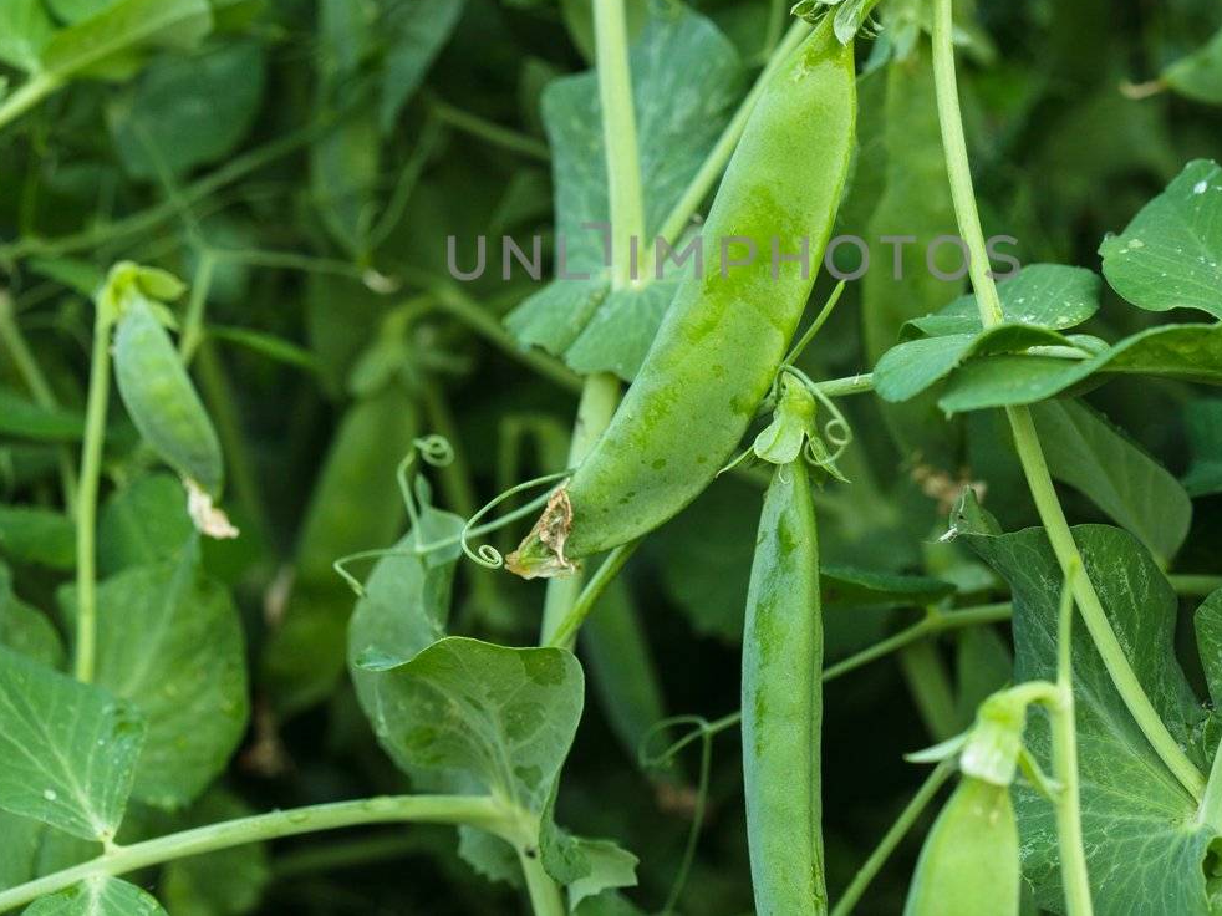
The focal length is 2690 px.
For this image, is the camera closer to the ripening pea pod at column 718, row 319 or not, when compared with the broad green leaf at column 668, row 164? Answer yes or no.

Yes

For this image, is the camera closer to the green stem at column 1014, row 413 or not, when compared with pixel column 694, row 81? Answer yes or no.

Yes

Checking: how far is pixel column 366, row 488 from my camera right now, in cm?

49.4 cm or so.

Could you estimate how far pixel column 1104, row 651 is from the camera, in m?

Roughly 0.335 m from the viewpoint.

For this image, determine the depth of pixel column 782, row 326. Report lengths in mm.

343 mm, roughly.

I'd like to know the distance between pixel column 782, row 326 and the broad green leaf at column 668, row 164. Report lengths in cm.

Close to 7.2 cm.

